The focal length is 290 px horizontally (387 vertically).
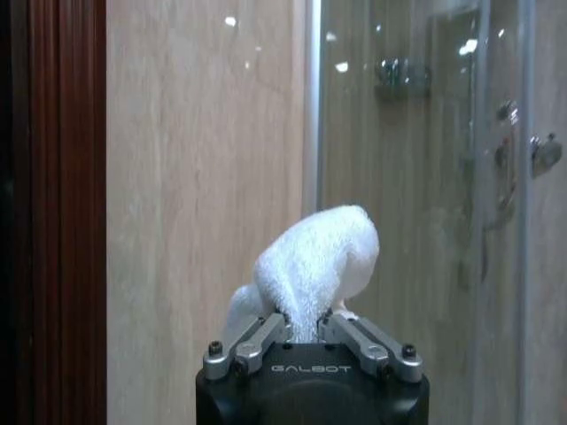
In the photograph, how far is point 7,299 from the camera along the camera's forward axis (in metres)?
0.302

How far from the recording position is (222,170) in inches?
19.99

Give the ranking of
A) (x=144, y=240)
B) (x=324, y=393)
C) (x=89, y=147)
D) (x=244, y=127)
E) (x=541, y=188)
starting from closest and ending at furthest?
(x=324, y=393) → (x=89, y=147) → (x=144, y=240) → (x=244, y=127) → (x=541, y=188)

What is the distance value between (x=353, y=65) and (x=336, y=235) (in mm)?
612

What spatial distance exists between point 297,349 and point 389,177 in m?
0.590

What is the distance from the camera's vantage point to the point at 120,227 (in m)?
0.367

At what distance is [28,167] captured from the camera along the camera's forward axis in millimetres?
299

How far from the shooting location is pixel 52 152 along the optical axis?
0.990 ft

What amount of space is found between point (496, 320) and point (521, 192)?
195 mm

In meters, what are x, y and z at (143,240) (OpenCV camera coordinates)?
(-0.197, 0.025, 0.394)

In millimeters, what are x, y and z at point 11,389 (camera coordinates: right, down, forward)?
(-292, 137, 303)

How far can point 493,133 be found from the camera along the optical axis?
575mm

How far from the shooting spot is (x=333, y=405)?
0.107m

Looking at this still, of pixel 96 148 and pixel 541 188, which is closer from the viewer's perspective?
pixel 96 148

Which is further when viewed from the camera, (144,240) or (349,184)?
(349,184)

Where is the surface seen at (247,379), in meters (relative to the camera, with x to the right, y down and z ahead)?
(-0.017, 0.052, 0.121)

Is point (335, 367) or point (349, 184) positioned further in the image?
point (349, 184)

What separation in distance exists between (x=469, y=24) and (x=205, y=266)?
63.9 centimetres

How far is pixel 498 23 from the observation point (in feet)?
1.861

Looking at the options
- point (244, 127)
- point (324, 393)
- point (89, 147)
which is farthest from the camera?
point (244, 127)

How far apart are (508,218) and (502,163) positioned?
82mm

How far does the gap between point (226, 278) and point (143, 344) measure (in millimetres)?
161

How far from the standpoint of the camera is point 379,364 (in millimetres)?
120
